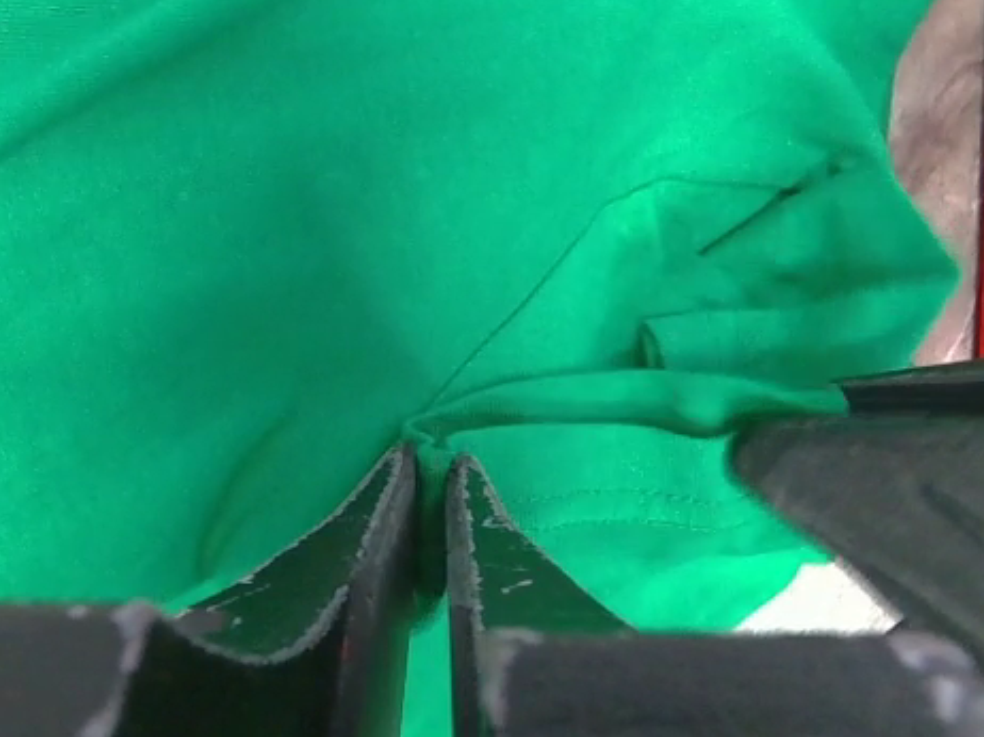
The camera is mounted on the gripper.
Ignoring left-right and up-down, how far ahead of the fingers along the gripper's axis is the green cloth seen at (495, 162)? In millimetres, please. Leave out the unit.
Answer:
57
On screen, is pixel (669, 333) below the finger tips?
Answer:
no
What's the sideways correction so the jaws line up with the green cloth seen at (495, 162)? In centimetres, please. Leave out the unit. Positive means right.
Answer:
1.1
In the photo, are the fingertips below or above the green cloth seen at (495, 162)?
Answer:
below
